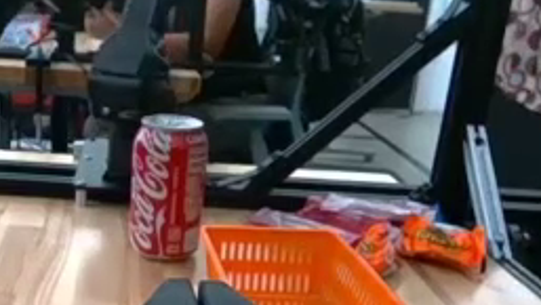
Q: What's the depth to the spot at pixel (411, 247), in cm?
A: Somewhere near 68.9 centimeters.
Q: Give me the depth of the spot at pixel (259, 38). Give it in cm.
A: Estimated at 193.8 centimeters.
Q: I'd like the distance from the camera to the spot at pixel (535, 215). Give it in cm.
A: The camera is 84.4 centimeters from the spot at pixel (535, 215).
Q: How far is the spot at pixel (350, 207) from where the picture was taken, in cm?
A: 75.3 centimeters, roughly.
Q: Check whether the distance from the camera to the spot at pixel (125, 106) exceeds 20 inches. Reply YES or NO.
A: YES.
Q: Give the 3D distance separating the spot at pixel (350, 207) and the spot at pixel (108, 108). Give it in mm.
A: Straight line: 281 millimeters.
